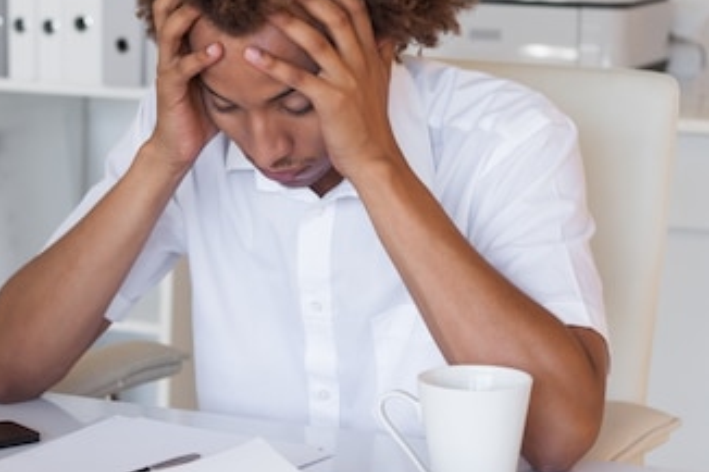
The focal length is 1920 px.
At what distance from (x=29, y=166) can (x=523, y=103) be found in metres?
1.63

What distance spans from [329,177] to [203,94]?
0.16 m

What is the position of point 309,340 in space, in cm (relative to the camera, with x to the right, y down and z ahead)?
(-4, 10, 179)

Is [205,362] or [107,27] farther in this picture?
[107,27]

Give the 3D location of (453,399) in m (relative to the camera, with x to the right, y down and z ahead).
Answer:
(0.07, 0.11, 1.32)

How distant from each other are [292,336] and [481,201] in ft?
0.75

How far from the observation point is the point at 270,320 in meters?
1.82

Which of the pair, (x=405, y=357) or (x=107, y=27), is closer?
(x=405, y=357)

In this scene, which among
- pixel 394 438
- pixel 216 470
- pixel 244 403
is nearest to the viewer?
pixel 216 470

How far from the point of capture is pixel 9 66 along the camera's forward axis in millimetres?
3025

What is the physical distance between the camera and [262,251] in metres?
1.84

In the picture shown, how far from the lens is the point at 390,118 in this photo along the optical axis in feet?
5.84

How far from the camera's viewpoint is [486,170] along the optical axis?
174 cm

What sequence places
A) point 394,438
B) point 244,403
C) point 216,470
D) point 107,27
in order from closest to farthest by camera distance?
1. point 216,470
2. point 394,438
3. point 244,403
4. point 107,27

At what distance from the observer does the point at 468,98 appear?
1791mm

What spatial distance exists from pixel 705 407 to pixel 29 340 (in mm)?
1375

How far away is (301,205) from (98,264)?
0.20 m

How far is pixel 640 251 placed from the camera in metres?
1.94

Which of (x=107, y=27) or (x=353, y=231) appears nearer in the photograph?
(x=353, y=231)

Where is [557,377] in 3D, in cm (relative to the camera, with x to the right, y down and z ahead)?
(17, 11, 156)

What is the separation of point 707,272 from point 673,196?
0.13 metres

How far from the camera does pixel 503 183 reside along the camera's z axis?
5.64ft

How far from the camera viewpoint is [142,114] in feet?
6.21
